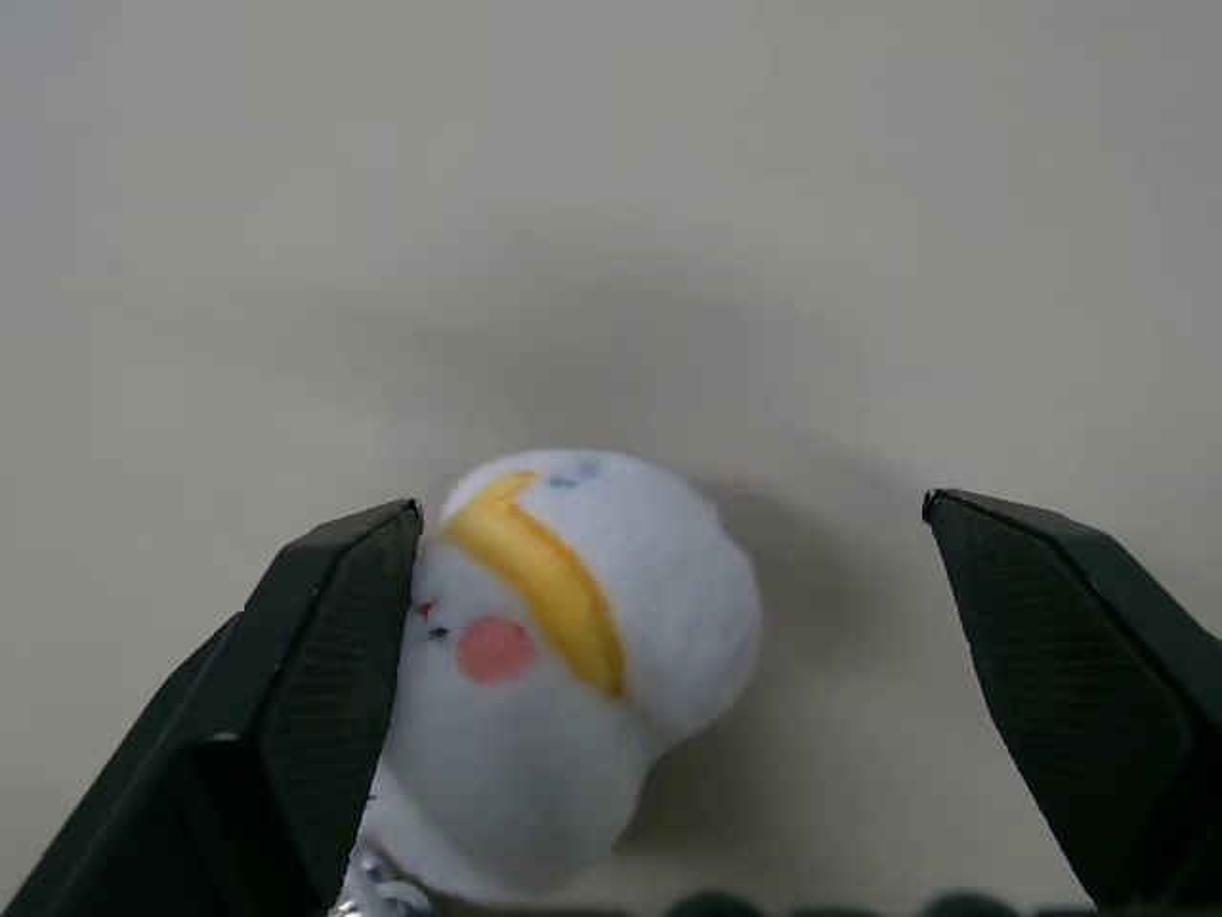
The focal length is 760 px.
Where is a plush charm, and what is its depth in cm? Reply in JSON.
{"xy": [564, 658], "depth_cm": 9.0}
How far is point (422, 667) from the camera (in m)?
0.090
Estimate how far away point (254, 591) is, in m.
0.071
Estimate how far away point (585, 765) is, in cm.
9.0
